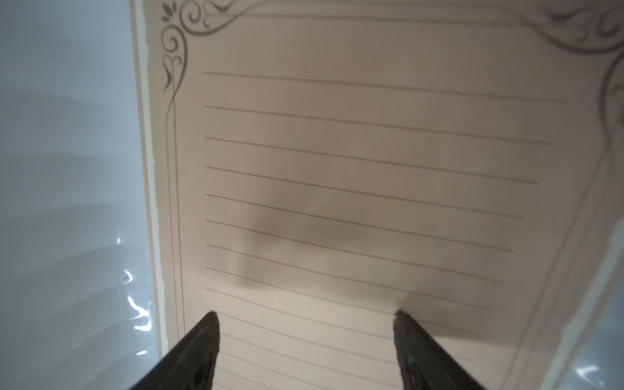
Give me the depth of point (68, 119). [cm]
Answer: 9.3
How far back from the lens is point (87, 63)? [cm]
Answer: 9.2
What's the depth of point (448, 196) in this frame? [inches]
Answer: 3.1
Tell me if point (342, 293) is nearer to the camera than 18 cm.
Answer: yes
